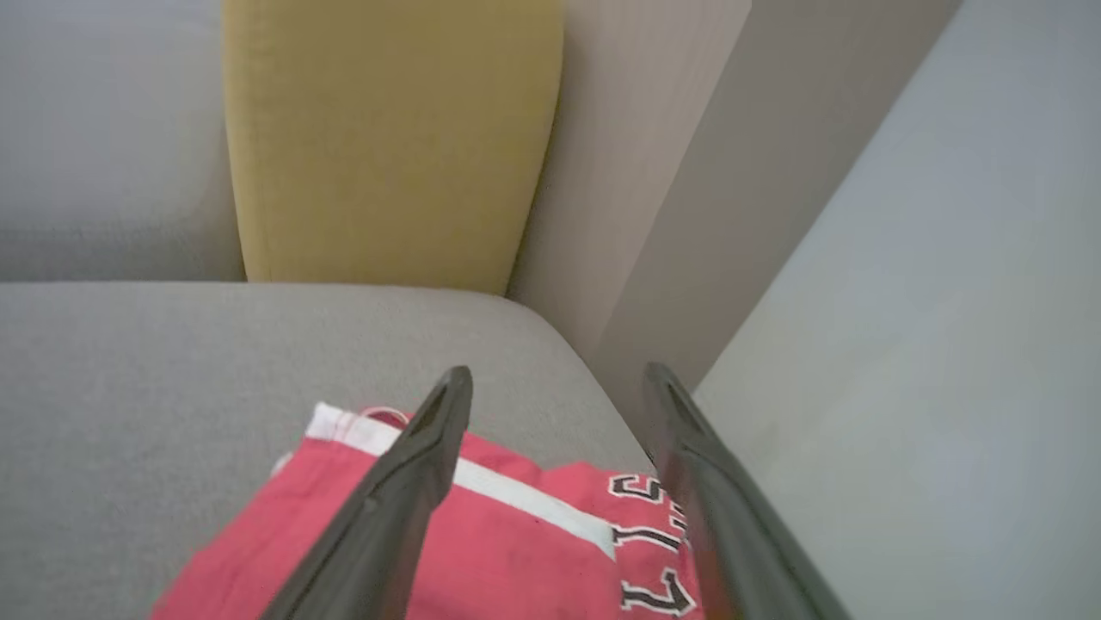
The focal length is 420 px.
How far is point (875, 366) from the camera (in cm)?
46.5
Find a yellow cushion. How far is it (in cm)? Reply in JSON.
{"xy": [391, 93], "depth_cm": 36.0}
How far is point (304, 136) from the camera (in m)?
0.36
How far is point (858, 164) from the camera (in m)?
0.46
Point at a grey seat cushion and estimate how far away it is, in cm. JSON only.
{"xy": [166, 377], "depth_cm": 24.1}
